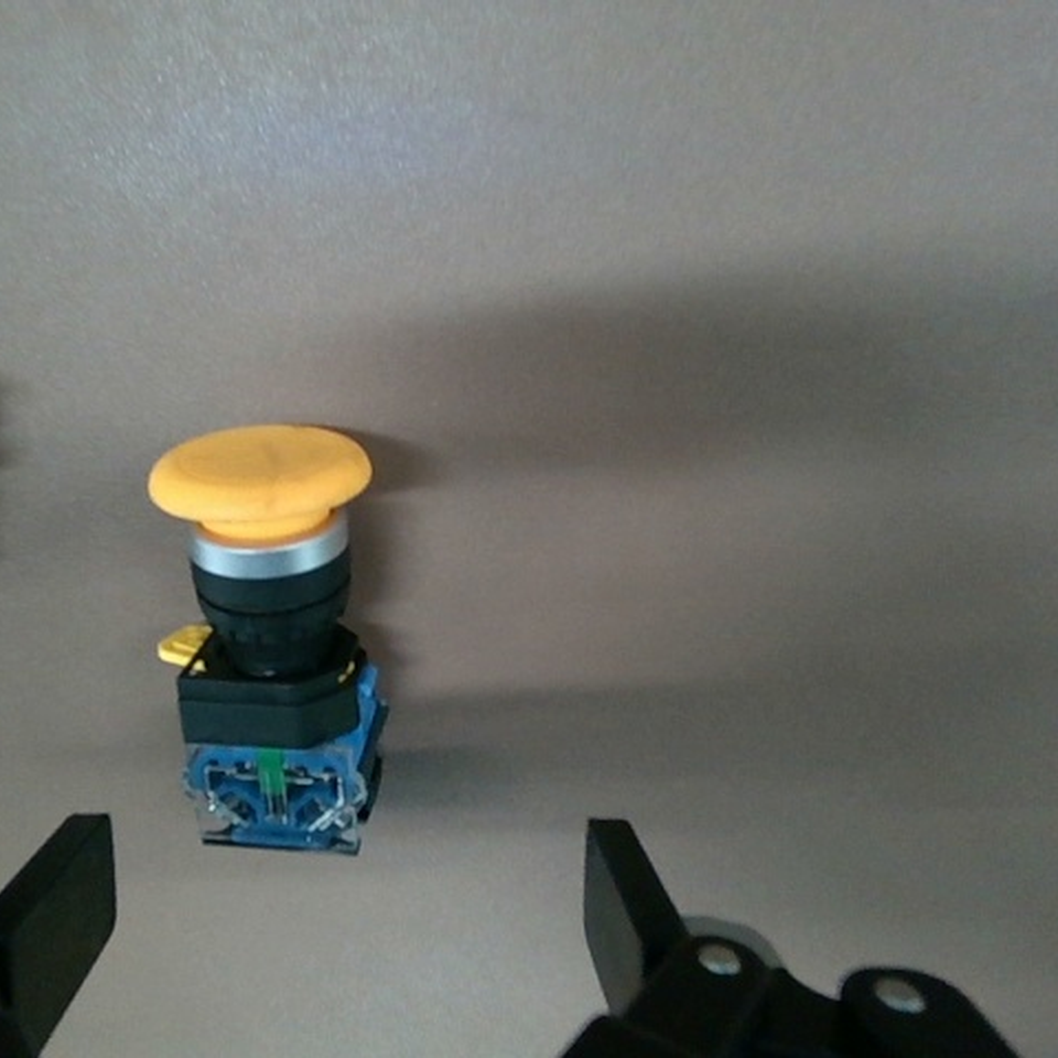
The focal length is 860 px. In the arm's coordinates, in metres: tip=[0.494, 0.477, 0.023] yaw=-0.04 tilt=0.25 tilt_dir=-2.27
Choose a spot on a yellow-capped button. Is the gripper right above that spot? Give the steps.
Yellow-capped button: at (254, 483)
Going straight down, the gripper lands at: (361, 829)
Gap right in the image ≈ -0.016 m
Gap up in the image ≈ 0.070 m
Image right, in the arm's axes = (cos(yaw), sin(yaw)) = (cos(-0.04), sin(-0.04)) = (0.999, -0.040)
Image up, in the arm's axes = (-sin(yaw), cos(yaw)) = (0.040, 0.999)
Move = gap right × image right + gap up × image up = -0.016 × (0.999, -0.040) + 0.070 × (0.040, 0.999) = (-0.013, 0.071) m
Target = tip + move = (0.494, 0.477) + (-0.013, 0.071) = (0.481, 0.548) m
Length of the move = √((-0.013)² + 0.071²) = 0.072 m
Lined up (within 0.02 m)? 0.072 ≥ 0.02, so no
